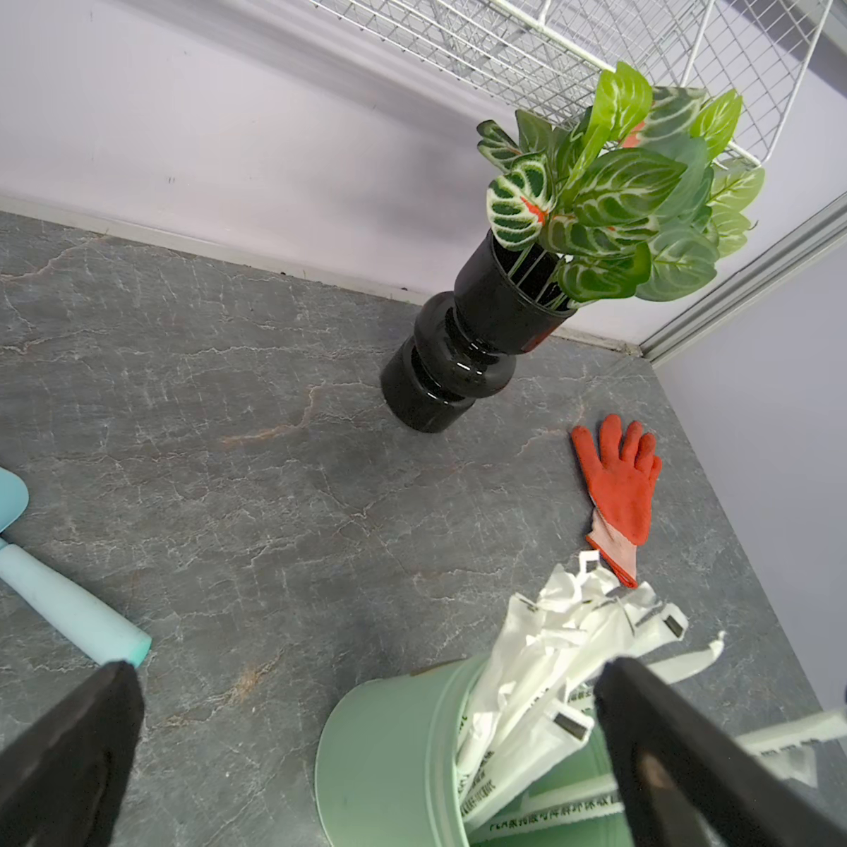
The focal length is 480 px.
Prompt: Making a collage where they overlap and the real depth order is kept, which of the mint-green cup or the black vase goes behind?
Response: The black vase.

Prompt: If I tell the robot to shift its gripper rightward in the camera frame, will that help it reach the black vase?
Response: Yes.

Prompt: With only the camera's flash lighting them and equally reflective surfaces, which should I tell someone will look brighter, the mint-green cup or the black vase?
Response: The mint-green cup.

